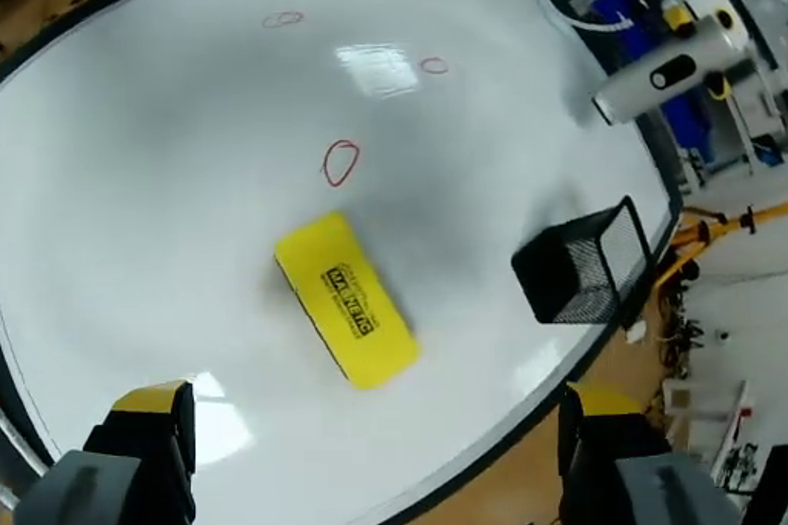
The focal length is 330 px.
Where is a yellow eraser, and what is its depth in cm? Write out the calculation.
Location: (333, 279)
Opposite edges: (304, 227), (390, 378)
Span in the image = sqrt((390 - 304)^2 + (378 - 227)^2) = 174 px
True span ≈ 10.9 cm
Depth = focal length * true span / span in the image = 330 * 10.9 / 174 = 20.7 cm
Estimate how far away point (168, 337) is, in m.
0.181
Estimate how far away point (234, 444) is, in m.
0.181
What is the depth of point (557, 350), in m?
0.268
